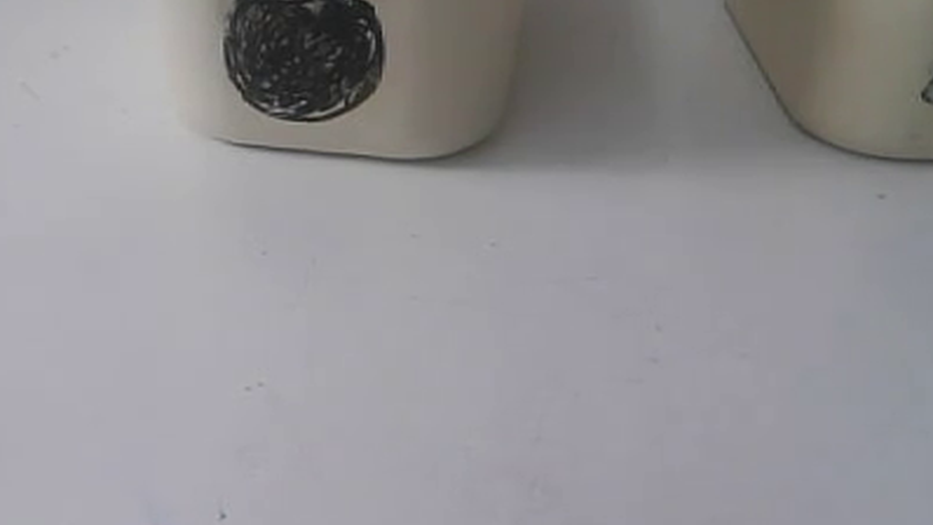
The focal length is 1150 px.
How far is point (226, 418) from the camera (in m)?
0.371
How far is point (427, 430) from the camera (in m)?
0.369
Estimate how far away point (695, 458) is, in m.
0.361
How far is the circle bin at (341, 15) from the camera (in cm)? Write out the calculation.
Actual span ≈ 14.8 cm
Opposite edges: (160, 19), (519, 19)
Span in pixels = 519 − 160 = 359 px
Distance = focal length × actual span / span in pixels = 1150 × 14.8 / 359 = 47.4 cm
